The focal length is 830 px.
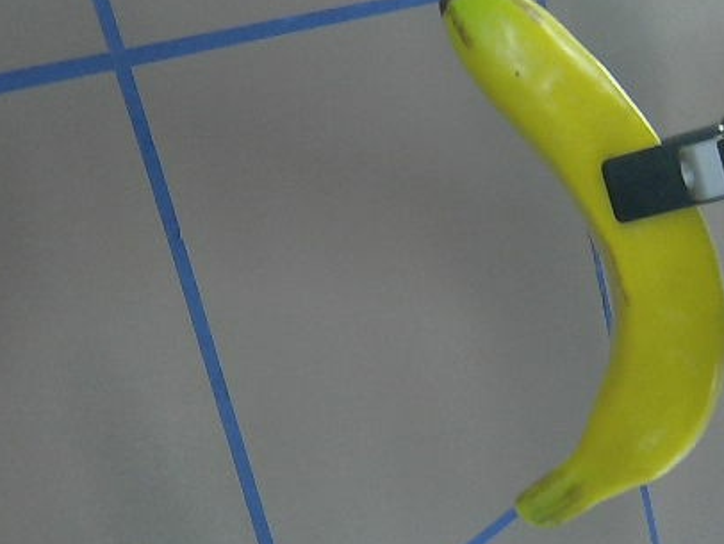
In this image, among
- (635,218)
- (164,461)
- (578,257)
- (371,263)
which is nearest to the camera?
(635,218)

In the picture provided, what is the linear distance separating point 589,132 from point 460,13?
0.198 feet

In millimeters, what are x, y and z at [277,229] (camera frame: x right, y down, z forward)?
(-54, -27, 522)

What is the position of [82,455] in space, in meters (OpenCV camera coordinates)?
(-0.150, 0.099, 0.435)

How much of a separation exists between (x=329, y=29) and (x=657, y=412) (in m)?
0.353

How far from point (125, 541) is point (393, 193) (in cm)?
29.2

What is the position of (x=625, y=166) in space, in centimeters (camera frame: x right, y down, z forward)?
(8.3, -3.4, 27.2)

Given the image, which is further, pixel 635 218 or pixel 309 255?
pixel 309 255

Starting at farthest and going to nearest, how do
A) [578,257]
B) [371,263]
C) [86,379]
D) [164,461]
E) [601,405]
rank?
[578,257] > [371,263] > [164,461] > [86,379] > [601,405]

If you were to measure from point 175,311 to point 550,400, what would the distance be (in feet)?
1.181

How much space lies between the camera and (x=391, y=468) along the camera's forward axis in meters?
0.583

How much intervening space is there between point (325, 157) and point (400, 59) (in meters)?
0.103

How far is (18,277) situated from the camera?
41.4 centimetres

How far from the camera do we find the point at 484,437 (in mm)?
647

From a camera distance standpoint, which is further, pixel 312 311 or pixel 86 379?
pixel 312 311

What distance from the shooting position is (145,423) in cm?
46.0

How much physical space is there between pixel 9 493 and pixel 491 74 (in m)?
0.311

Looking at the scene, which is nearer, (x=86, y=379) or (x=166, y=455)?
(x=86, y=379)

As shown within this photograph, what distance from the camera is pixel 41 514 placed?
0.419m

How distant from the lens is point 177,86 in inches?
18.79

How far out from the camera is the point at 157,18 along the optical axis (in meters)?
0.470

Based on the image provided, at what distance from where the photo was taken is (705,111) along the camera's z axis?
882mm

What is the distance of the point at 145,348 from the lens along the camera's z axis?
461mm
